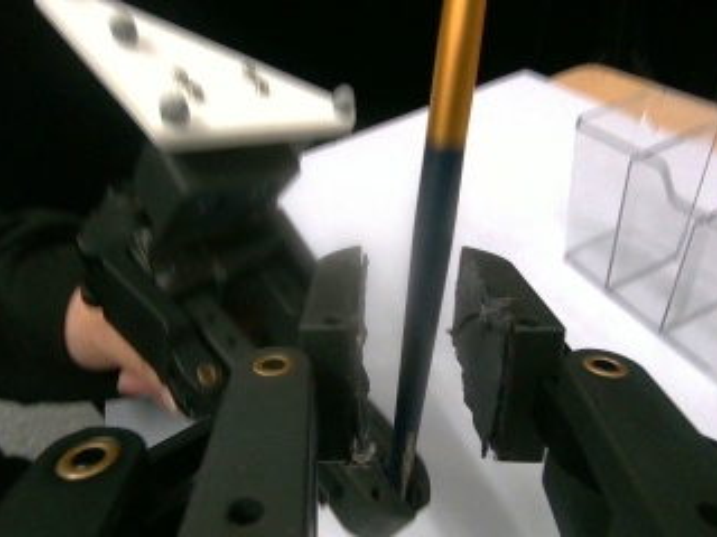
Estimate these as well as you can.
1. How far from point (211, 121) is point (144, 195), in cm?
~4.0 cm
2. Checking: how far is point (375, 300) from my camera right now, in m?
~0.341 m
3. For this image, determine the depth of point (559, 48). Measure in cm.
~141.2 cm
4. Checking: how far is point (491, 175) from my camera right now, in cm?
~42.7 cm
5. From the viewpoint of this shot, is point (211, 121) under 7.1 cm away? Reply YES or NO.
NO
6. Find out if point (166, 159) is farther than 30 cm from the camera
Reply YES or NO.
NO
